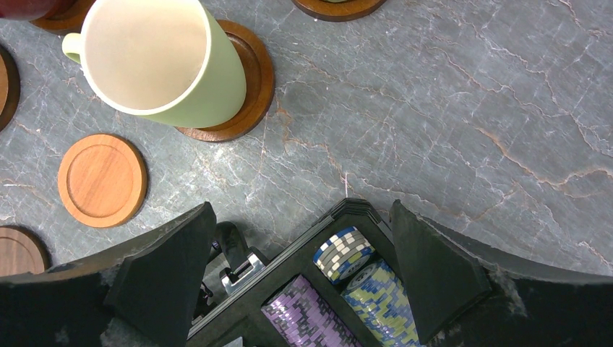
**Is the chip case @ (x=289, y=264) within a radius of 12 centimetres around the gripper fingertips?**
Yes.

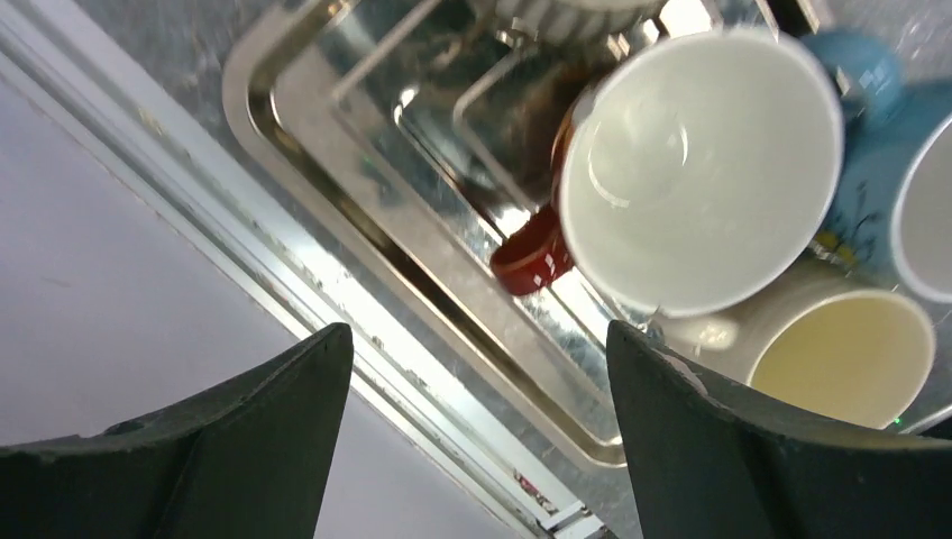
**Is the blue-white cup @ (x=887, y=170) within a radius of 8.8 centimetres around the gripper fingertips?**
No.

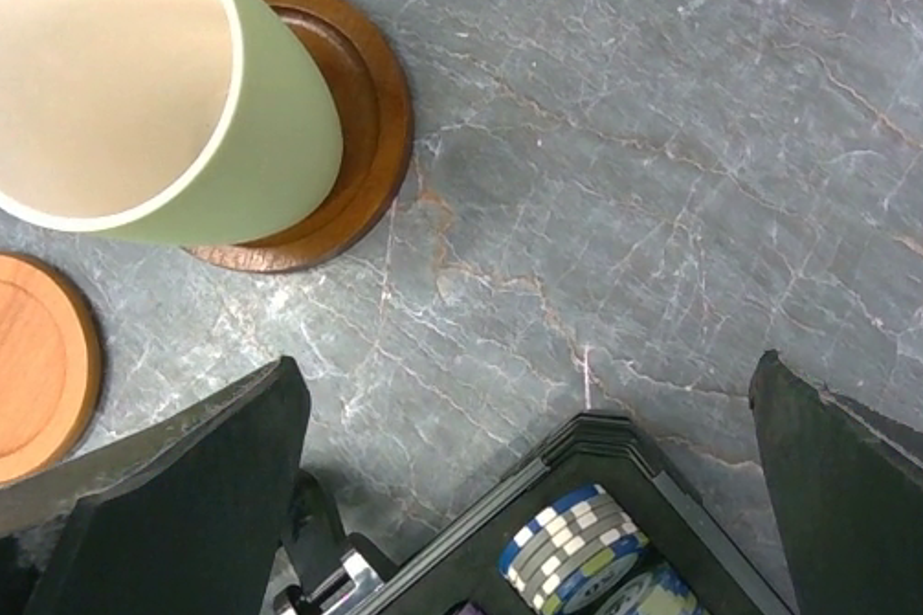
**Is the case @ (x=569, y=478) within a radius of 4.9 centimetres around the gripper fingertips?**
No.

